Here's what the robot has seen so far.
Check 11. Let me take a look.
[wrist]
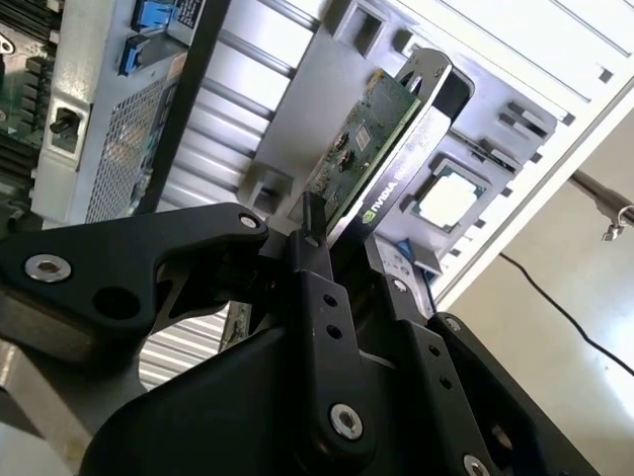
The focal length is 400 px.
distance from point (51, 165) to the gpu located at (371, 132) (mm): 150
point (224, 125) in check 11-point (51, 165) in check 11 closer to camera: point (51, 165) in check 11
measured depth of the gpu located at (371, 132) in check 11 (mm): 139
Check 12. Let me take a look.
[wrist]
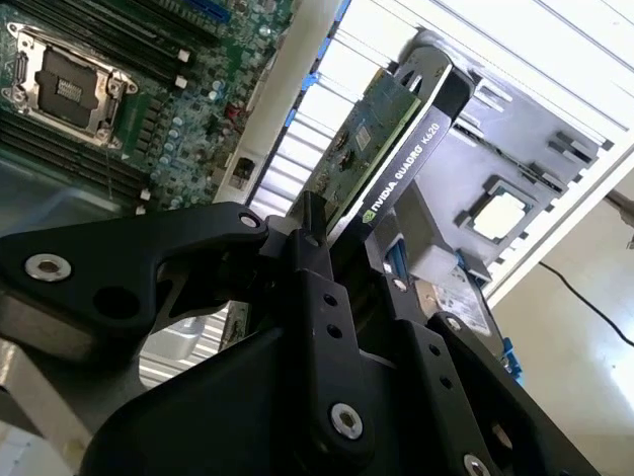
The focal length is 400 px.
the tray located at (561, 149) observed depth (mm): 385
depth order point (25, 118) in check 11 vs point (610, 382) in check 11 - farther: point (610, 382) in check 11
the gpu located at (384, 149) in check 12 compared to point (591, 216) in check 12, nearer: gpu located at (384, 149) in check 12
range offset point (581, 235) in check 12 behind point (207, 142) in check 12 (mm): 1075
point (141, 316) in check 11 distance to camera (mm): 66
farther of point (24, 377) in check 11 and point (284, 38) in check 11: point (284, 38) in check 11
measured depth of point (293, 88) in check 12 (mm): 200
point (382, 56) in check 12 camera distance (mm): 350
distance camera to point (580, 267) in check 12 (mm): 1517
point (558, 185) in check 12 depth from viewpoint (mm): 388
